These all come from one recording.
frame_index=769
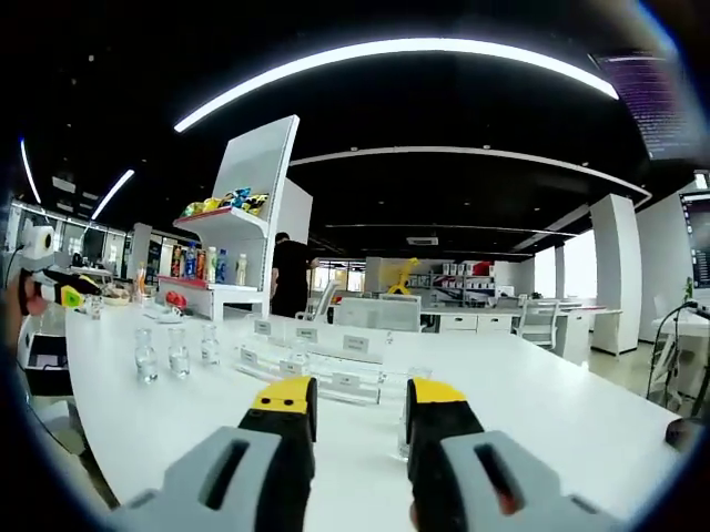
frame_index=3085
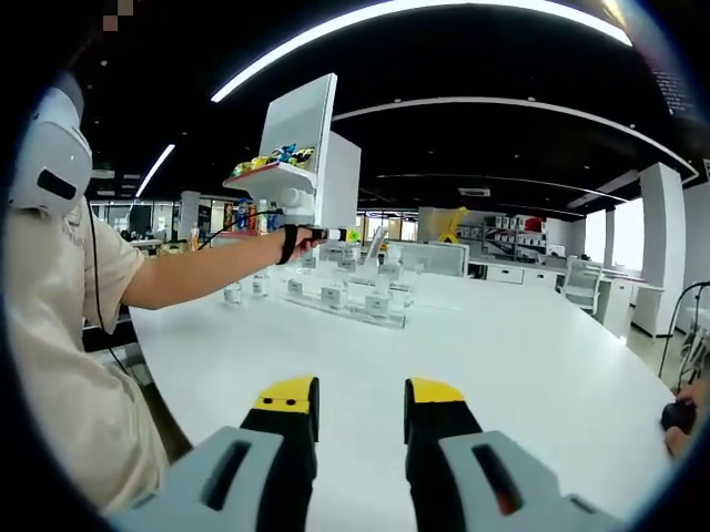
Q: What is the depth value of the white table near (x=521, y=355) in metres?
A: Approximately 0.32 meters.
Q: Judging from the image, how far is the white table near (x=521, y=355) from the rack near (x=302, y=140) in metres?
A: 1.59 meters
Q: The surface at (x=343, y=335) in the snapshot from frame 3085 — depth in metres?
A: Close to 0.40 meters.
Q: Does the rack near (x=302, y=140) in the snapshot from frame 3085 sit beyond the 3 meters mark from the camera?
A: No.
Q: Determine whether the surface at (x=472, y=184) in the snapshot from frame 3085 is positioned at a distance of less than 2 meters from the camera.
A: No.
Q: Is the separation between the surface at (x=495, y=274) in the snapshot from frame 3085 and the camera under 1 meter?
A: No.
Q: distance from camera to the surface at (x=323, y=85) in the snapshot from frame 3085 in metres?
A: It's about 1.25 meters away.
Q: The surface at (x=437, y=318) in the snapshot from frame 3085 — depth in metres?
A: Around 0.52 meters.
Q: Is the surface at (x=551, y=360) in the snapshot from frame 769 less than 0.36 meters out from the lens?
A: No.
